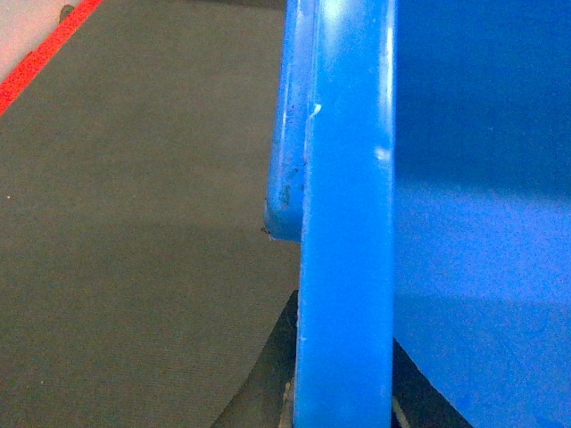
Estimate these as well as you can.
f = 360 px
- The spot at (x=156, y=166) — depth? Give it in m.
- It's roughly 0.511 m from the lens.
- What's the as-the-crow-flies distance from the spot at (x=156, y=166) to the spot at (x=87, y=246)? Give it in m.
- 0.148 m or so.
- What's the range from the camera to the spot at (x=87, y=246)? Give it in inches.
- It's 16.6 in away.
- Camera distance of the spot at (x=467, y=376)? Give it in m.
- 0.202 m or so.
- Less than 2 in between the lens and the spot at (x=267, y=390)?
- No.
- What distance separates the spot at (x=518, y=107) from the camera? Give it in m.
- Approximately 0.235 m.
